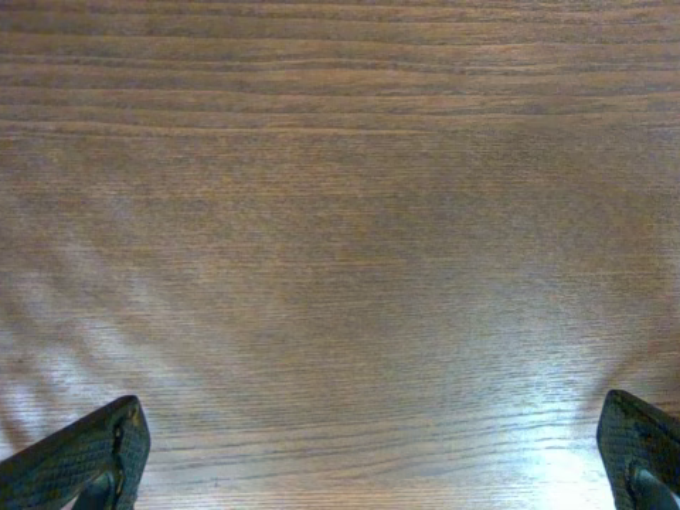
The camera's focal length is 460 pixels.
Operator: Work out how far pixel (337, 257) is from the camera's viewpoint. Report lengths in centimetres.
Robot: Looks like 19.6 centimetres.
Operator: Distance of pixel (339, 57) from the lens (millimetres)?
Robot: Estimated at 171 millimetres.
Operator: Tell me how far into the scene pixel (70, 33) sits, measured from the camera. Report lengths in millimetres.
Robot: It's about 174 millimetres away.
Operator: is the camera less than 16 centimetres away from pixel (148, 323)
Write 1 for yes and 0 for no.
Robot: 0
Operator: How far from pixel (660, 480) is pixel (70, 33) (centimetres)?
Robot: Around 21.7 centimetres, point to point.
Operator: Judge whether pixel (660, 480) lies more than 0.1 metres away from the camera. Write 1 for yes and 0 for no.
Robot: 0
